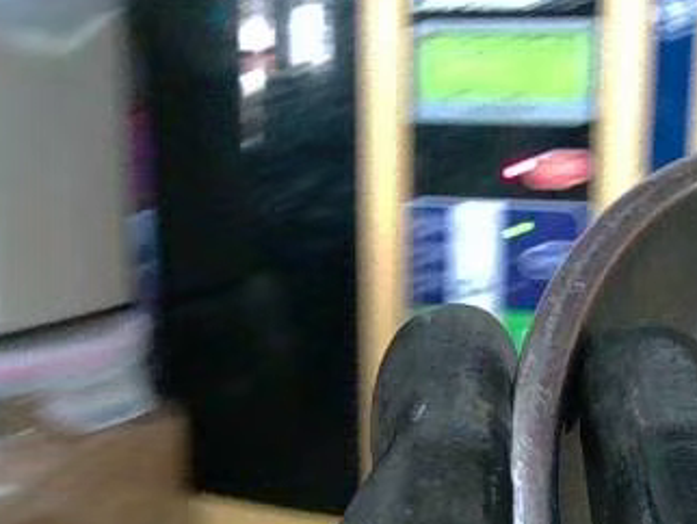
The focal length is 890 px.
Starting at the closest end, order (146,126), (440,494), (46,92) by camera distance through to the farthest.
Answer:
(440,494) < (46,92) < (146,126)

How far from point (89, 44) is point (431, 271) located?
160 mm

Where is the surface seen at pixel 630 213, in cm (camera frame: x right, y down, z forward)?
(3.9, -0.7, 11.7)

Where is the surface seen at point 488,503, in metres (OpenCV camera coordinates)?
(0.011, 0.019, 0.065)

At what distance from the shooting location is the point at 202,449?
38.3 centimetres

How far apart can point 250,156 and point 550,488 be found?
29.9 cm

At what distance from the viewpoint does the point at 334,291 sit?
350mm

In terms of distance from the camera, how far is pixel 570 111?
1.011 feet

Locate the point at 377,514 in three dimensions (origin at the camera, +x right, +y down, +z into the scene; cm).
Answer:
(0.2, 1.9, 6.6)

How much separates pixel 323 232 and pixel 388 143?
0.044 meters

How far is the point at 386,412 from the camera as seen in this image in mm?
84

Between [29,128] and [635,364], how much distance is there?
0.972 feet

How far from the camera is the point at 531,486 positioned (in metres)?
0.073

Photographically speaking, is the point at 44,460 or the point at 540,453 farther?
the point at 44,460

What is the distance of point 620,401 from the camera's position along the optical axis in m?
0.077

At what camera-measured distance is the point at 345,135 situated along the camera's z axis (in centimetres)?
34.2

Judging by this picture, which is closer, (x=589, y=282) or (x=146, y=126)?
(x=589, y=282)

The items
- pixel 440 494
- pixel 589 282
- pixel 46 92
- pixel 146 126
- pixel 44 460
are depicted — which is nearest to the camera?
pixel 440 494

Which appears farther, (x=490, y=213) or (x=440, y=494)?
(x=490, y=213)

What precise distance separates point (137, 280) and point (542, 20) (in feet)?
0.659

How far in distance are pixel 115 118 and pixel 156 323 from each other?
86 millimetres

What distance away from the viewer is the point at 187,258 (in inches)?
14.87

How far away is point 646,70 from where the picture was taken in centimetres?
29.7
